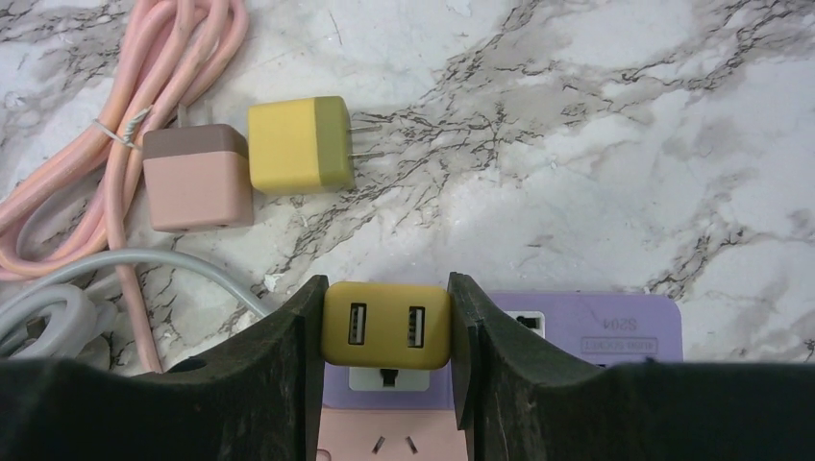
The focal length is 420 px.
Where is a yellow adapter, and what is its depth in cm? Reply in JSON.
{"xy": [385, 321], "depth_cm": 12.2}
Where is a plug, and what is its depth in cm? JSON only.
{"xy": [196, 156], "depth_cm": 18.4}
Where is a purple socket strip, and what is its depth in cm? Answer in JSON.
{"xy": [612, 328], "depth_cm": 18.3}
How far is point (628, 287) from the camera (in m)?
0.21
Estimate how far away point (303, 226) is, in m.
0.21
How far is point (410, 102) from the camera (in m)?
0.22
